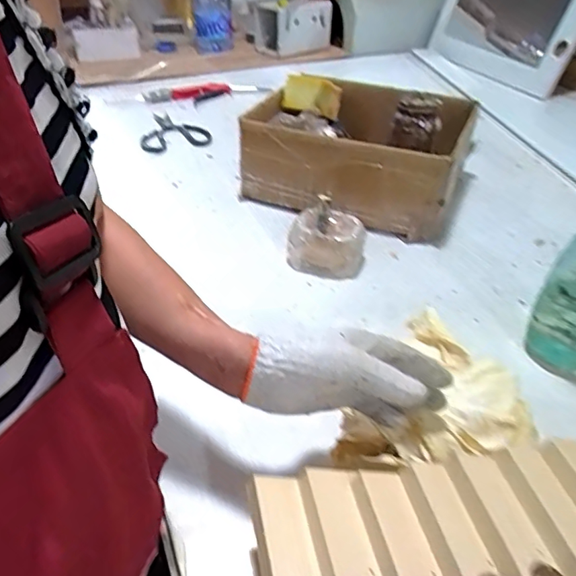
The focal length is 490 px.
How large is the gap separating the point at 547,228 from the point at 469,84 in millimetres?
782

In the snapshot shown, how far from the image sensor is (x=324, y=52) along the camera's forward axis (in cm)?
153.6

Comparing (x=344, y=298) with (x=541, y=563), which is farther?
(x=344, y=298)

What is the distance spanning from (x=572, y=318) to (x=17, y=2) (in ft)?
1.819

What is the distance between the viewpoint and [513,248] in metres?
0.756

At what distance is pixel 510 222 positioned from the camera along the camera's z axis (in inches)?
32.22

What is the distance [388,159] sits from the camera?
699mm

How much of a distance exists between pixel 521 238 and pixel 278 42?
40.49 inches

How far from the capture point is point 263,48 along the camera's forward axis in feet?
5.045

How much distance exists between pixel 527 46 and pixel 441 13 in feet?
2.561

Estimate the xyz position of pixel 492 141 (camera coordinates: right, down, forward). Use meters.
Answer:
(0.430, -0.306, 1.108)

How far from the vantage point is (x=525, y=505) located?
0.349 meters

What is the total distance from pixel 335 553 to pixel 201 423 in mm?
208

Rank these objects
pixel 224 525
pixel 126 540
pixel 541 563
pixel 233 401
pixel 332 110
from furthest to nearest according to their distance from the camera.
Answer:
pixel 332 110
pixel 233 401
pixel 224 525
pixel 541 563
pixel 126 540

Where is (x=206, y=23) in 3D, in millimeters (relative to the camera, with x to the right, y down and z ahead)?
(-235, -746, 1450)

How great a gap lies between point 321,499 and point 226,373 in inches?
4.35

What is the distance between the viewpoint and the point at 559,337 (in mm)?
574

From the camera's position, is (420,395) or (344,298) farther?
(344,298)

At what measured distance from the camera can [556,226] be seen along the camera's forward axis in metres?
0.808

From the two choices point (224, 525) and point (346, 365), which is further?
point (224, 525)

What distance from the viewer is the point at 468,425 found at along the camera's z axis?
17.00 inches

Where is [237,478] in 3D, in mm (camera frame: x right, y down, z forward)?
(-46, 174, 436)

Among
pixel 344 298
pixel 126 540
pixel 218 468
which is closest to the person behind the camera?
pixel 126 540
